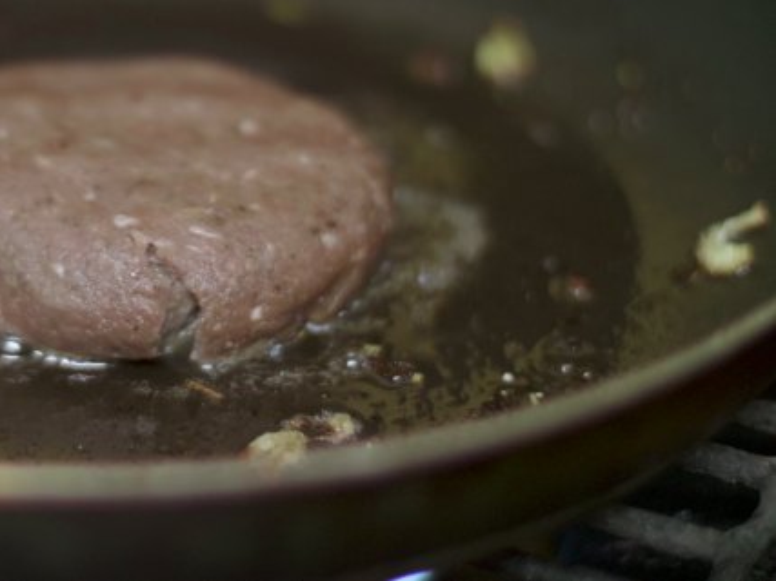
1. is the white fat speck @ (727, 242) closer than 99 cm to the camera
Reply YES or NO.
YES
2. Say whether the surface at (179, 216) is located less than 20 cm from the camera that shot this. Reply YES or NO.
NO
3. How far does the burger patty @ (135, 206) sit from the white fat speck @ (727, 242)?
11.8 cm
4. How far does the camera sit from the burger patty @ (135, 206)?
39.9 cm
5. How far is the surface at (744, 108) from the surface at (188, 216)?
12.9 cm
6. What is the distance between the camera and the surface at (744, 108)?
44.2 cm
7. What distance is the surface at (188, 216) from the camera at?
39.6 cm
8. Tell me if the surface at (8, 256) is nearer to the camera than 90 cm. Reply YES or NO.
YES
